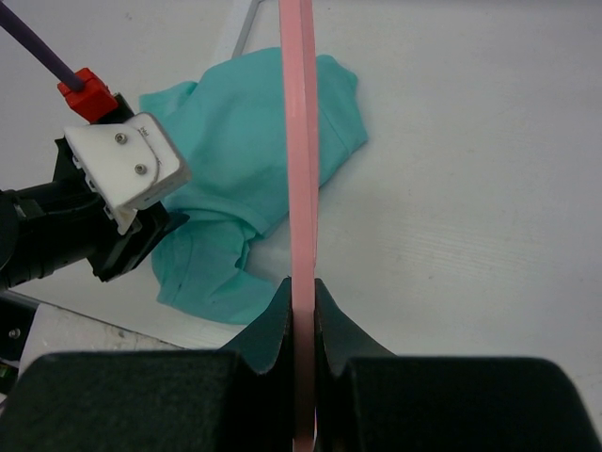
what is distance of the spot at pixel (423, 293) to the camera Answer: It's 398 mm away.
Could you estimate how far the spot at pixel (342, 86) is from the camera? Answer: 444 mm.
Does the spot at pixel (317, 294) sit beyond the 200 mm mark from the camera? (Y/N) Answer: N.
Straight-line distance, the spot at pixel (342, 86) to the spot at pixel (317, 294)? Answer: Around 378 mm, point to point.
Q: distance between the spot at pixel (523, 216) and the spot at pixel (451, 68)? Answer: About 198 mm.
